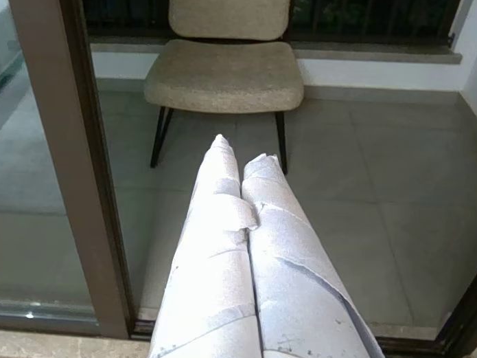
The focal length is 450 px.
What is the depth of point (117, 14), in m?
2.322
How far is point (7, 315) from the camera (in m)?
1.283
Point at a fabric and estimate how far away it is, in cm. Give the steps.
Pixel: (208, 77)
Endpoints: (148, 75), (301, 78)
Apparent size = sqrt((301 - 148)^2 + (78 - 75)^2) = 153 px
True size ≈ 62.2 cm
Depth = focal length * true size / apparent size = 450 * 62.2 / 153 = 182.9 cm
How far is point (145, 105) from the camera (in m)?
2.219
